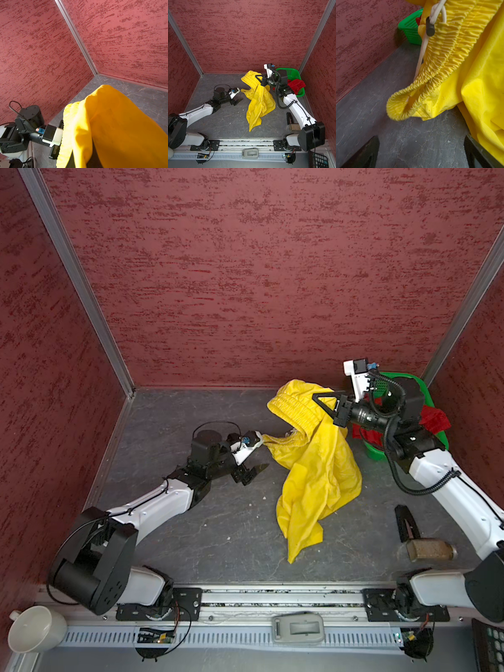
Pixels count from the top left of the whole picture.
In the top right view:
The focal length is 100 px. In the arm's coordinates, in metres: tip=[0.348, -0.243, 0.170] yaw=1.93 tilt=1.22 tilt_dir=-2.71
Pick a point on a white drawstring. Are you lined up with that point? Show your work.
White drawstring: at (422, 50)
Where the gripper would land if lowered vertically: (435, 162)
Offset right in the picture ~ 0.012 m (as if seen from straight overhead; perspective puts the point's pixel left of the landing spot)
Offset up in the picture ~ 0.080 m
Picture right, in the arm's axes = (cos(yaw), sin(yaw)) = (cos(1.93), sin(1.93)) = (-0.352, 0.936)
Picture up, in the arm's axes = (-sin(yaw), cos(yaw)) = (-0.936, -0.352)
Move = offset right * picture right + offset up * picture up = 0.012 * (-0.352, 0.936) + 0.080 * (-0.936, -0.352) = (-0.079, -0.017) m
Goal = tip + move = (0.348, -0.243) + (-0.079, -0.017) = (0.269, -0.260) m
Length of the move = sqrt((-0.079)**2 + (-0.017)**2) = 0.081 m
Lined up (within 0.02 m)? 0.081 >= 0.02, so no
